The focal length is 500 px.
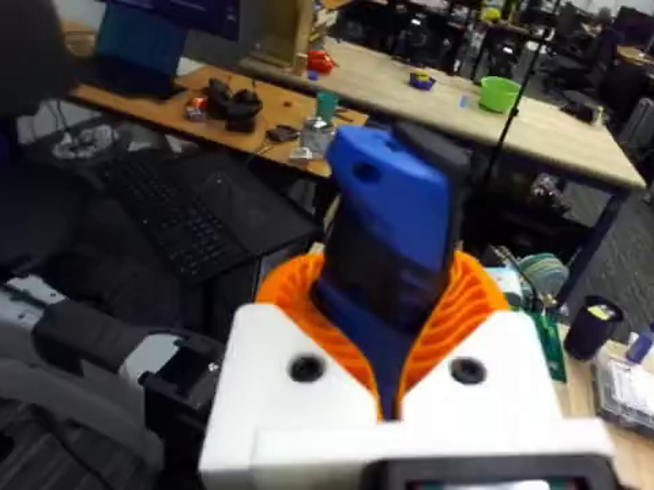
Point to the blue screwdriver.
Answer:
[393, 237]

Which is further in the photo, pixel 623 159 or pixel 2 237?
pixel 623 159

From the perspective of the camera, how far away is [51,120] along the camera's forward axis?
288.7 cm

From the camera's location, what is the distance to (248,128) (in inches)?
63.23

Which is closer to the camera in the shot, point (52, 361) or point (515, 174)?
point (52, 361)

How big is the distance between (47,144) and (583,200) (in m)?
3.527

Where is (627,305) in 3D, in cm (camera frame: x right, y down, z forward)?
(164.6, 33.4, 259.9)

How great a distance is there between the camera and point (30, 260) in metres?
0.519

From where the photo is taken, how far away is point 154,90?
171.3cm

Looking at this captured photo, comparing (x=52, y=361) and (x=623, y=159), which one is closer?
(x=52, y=361)

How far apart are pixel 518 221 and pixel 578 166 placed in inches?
14.03

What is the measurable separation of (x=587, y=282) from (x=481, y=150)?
1.184 m

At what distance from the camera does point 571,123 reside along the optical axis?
8.479ft

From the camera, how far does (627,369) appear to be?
0.807m

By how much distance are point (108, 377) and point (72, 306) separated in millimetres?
79

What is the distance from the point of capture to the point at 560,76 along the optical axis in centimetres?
614.5

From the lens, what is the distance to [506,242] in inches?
91.75

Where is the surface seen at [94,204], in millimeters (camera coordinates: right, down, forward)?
(-1123, -197, 2537)
